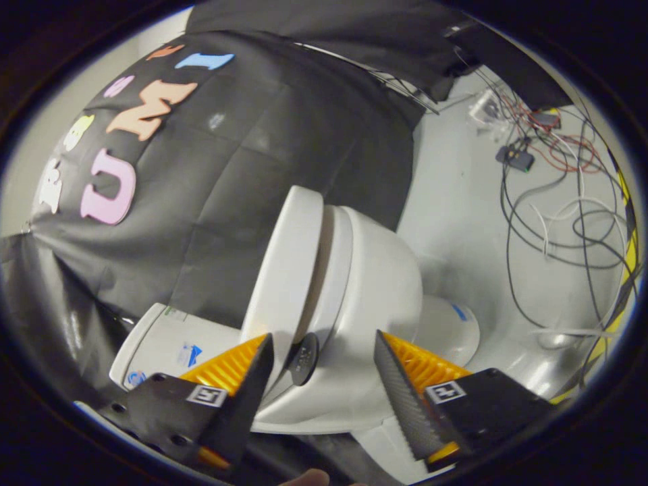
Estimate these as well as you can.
In this image, the depth of the tank @ (174, 345) is roughly 34 cm.
The range from the camera to the white floor @ (464, 202) is 52 cm.
Ranking the black cloth wall @ (214, 175) and the spot at (455, 275) by depth, the farther comes out as the black cloth wall @ (214, 175).
Comparing the spot at (418, 127) and the spot at (203, 369), the more distant object is the spot at (418, 127).
Comparing the spot at (413, 134) with the spot at (222, 206), the nearer to the camera is the spot at (222, 206).
The spot at (444, 365) appears at a camera distance of 9 cm.
The distance between the camera and the spot at (503, 263) comes out to 33 cm.
